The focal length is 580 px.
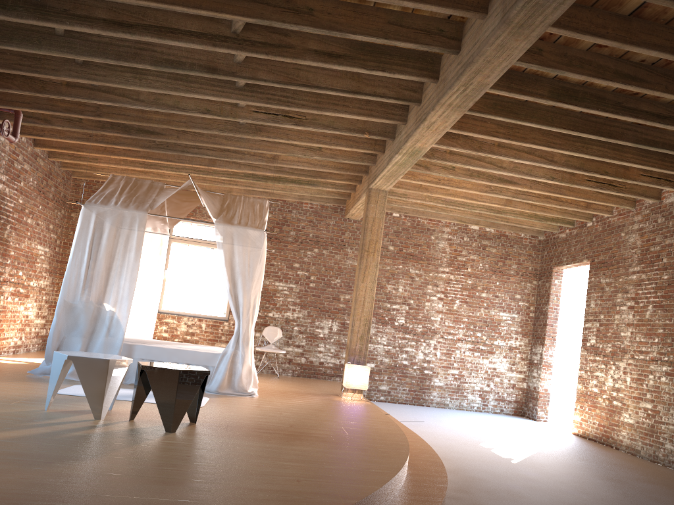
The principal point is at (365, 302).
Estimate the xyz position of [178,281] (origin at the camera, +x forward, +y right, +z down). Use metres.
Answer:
(10.71, -3.45, -0.39)

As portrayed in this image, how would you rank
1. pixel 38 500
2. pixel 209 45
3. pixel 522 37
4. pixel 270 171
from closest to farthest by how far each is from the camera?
pixel 38 500 → pixel 522 37 → pixel 209 45 → pixel 270 171

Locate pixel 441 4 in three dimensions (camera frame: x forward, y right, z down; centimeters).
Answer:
(420, 54, -216)

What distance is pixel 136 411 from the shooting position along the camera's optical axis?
15.8 ft

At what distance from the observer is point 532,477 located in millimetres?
5931

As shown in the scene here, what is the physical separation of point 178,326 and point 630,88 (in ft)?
27.1

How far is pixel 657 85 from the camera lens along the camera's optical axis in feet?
17.0

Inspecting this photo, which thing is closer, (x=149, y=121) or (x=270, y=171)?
(x=149, y=121)

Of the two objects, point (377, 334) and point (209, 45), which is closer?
point (209, 45)

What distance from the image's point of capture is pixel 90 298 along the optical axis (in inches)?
275

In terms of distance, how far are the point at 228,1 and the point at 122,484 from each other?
3.61m

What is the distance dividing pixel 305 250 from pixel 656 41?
7463 millimetres

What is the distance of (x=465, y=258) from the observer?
11642mm

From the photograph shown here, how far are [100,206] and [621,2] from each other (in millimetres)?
5922

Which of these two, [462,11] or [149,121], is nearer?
[462,11]

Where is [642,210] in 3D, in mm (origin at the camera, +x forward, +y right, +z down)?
(8856, 4207, -1414)

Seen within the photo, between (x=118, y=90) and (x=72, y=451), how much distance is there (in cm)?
458

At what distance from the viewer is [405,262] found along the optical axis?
11.4m

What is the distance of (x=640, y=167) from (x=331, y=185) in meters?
4.87

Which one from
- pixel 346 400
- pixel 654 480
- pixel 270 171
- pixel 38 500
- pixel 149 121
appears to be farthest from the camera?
pixel 270 171

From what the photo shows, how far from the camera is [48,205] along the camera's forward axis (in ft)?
31.0

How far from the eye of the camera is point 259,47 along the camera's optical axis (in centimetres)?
512

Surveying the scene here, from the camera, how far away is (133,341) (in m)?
7.46
